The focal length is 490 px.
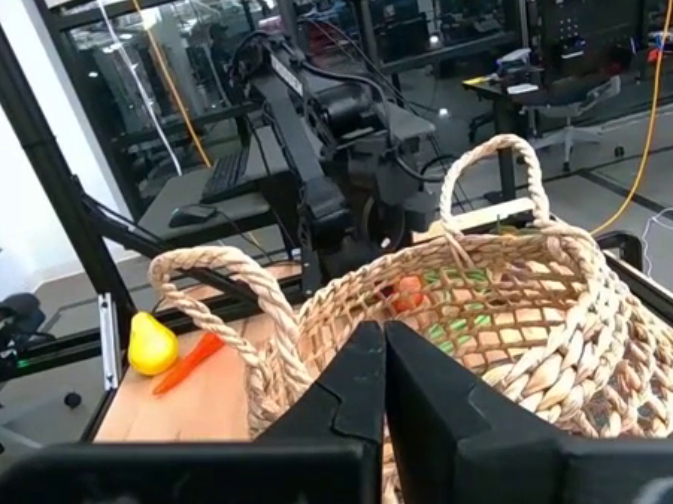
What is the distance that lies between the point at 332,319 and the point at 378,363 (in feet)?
1.226

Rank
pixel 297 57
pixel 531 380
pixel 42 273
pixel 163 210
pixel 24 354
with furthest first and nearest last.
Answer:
pixel 42 273
pixel 163 210
pixel 24 354
pixel 297 57
pixel 531 380

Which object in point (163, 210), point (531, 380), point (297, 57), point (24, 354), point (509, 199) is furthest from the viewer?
point (509, 199)

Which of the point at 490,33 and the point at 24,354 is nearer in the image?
the point at 24,354

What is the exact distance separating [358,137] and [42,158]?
46.1cm

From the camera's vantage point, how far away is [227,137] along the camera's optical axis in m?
3.700

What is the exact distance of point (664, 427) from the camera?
0.229 meters

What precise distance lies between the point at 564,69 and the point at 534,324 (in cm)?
211.2

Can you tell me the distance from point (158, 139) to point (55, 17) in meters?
1.040

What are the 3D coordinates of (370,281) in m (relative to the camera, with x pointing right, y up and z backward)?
(0.033, -0.028, -0.470)

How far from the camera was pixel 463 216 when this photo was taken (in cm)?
90.9

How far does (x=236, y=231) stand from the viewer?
113.1 cm

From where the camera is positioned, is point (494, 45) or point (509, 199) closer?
point (509, 199)

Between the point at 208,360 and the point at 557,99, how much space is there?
2170 mm

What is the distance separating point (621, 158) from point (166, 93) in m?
3.194

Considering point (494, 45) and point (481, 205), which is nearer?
point (481, 205)

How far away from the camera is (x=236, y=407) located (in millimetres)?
621

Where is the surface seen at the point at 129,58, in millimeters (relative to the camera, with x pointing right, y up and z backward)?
(-1498, 1396, -3521)

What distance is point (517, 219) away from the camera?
854 millimetres

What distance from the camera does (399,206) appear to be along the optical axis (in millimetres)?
588

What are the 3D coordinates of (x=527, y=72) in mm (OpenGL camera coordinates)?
(946, 890, -2390)

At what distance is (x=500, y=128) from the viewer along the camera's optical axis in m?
2.640

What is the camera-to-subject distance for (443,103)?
3.611 metres
